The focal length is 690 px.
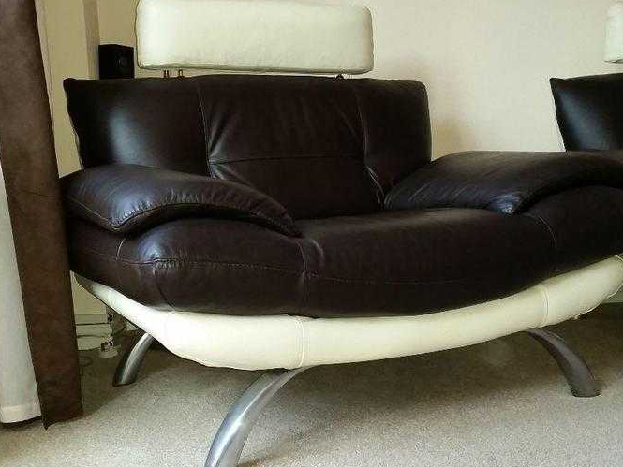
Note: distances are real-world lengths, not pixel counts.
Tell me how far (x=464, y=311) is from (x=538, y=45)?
1.60 meters

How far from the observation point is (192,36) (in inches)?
73.7

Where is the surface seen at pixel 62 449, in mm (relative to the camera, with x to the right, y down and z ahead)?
(-512, 445, 1417)

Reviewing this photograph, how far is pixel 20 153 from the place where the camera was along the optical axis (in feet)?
4.69

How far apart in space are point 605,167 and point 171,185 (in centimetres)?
101

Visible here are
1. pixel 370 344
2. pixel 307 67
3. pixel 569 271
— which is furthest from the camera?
pixel 307 67

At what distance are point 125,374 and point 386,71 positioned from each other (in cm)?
145

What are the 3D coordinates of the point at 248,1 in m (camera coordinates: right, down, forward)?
(-0.18, -0.66, 1.95)

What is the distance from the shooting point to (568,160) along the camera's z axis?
61.6 inches

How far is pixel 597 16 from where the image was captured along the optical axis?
8.61 ft

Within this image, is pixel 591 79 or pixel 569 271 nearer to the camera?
pixel 569 271

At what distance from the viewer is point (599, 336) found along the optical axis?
2.14 metres

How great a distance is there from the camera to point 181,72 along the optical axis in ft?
6.65

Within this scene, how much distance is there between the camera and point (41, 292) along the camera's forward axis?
1.47 m

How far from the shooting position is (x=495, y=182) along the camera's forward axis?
61.6 inches

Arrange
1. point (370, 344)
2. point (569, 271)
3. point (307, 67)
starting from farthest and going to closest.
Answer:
point (307, 67)
point (569, 271)
point (370, 344)

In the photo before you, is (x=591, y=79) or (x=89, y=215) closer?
(x=89, y=215)

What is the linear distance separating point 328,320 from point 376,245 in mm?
162

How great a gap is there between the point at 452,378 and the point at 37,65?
1.24m

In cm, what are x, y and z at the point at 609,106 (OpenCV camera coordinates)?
(96, -41, 222)

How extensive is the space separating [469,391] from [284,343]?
27.0 inches

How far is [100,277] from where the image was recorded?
135 cm

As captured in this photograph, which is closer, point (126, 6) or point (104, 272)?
point (104, 272)
